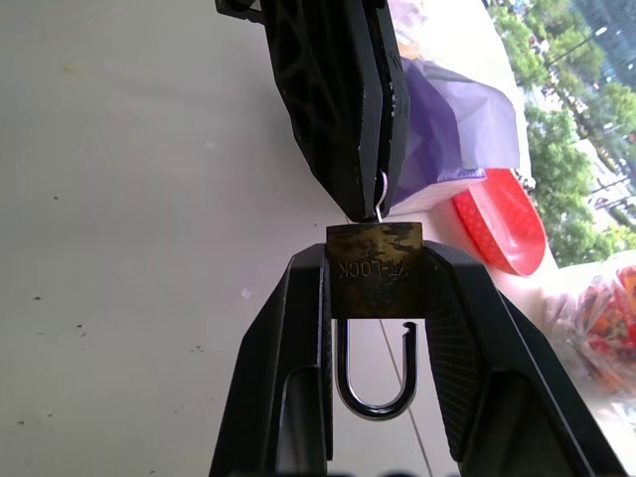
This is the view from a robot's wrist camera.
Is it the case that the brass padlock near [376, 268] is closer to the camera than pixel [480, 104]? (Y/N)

Y

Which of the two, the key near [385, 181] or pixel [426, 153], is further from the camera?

Pixel [426, 153]

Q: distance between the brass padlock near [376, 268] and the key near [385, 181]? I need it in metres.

0.023m

